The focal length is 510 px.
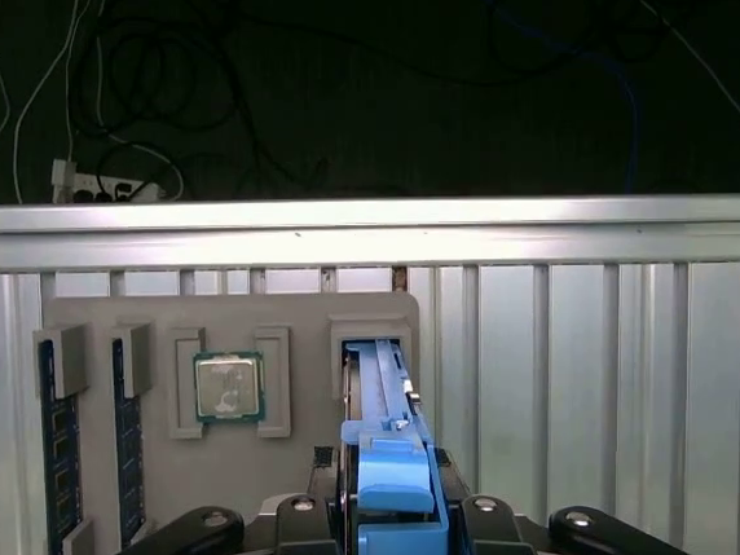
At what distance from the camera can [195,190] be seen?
1084 millimetres

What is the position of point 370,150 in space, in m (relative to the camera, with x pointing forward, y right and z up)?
(1.096, 0.001, 0.272)

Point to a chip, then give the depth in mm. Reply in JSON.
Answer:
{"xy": [228, 386], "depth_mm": 269}

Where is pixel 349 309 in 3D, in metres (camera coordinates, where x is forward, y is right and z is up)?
(0.280, -0.011, -0.018)

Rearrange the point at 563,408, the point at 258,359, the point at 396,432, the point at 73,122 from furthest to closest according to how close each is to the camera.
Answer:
the point at 73,122
the point at 563,408
the point at 258,359
the point at 396,432

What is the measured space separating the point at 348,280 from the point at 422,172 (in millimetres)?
858

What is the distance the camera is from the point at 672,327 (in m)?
0.294

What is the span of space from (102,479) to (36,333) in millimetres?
90

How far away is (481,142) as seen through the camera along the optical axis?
3.638ft

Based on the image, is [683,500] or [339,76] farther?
[339,76]

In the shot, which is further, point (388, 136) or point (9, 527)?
point (388, 136)

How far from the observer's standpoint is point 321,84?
3.555ft

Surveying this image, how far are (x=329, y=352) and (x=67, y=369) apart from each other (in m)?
0.137

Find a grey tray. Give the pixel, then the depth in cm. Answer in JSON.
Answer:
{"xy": [111, 324], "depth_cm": 27.4}

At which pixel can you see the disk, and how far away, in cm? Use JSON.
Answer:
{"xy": [380, 388], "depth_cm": 18.8}

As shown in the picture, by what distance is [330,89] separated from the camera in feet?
3.560

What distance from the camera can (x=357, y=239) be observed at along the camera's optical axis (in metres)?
0.286

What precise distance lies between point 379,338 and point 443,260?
0.064 metres

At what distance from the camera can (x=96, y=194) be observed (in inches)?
41.28

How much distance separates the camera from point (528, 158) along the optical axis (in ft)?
3.666
